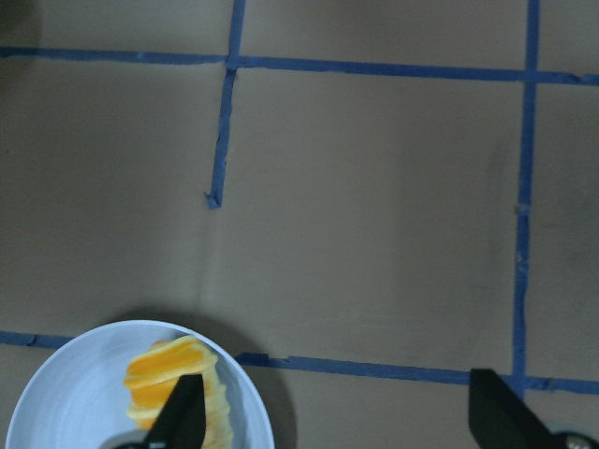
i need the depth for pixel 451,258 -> roughly 339 mm
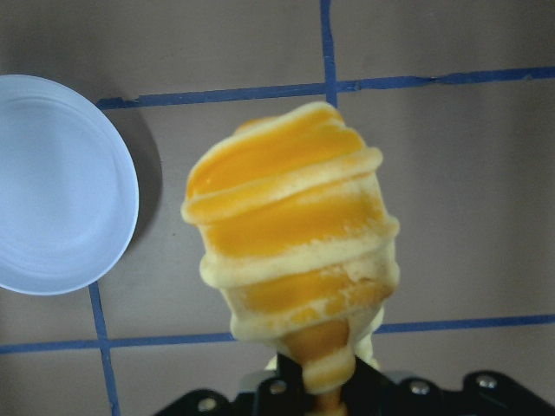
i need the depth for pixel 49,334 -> roughly 418 mm
